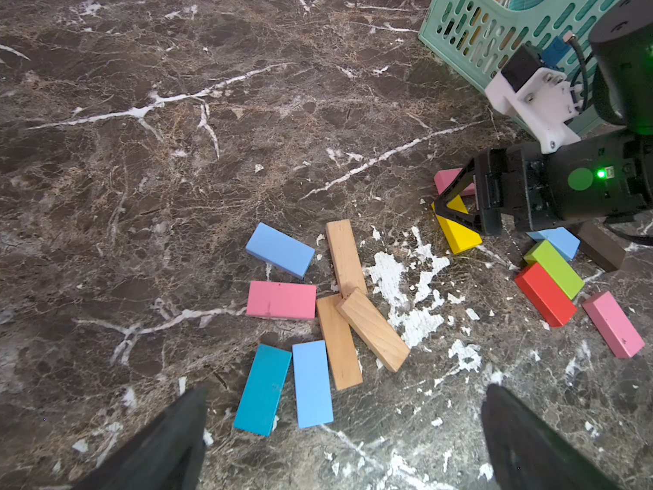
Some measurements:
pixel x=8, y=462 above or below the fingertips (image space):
below
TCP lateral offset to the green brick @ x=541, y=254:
219 millimeters to the right
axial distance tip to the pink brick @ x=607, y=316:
181 millimeters
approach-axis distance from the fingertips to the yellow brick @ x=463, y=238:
217 millimeters
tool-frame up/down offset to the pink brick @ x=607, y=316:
126 millimeters down
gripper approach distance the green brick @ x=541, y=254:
218 millimeters
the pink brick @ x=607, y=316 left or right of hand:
right
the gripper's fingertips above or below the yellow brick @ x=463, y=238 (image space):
below
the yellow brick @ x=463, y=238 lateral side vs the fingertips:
right
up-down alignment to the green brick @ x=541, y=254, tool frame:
75 millimeters down
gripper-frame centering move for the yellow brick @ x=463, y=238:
127 millimeters to the right, 56 millimeters down
